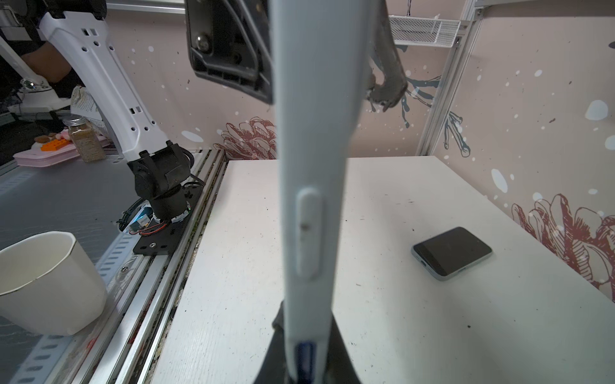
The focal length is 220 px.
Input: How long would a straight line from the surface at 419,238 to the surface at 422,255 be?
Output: 5.4 cm
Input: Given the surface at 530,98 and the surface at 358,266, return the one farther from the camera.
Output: the surface at 530,98
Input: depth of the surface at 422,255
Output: 40.5 cm
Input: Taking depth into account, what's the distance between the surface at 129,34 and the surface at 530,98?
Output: 98.0 cm
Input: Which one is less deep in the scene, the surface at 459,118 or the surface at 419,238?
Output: the surface at 419,238
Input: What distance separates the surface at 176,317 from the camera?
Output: 31.4 cm
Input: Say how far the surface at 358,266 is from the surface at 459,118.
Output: 58.1 cm
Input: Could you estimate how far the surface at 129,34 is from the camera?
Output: 55.4 cm
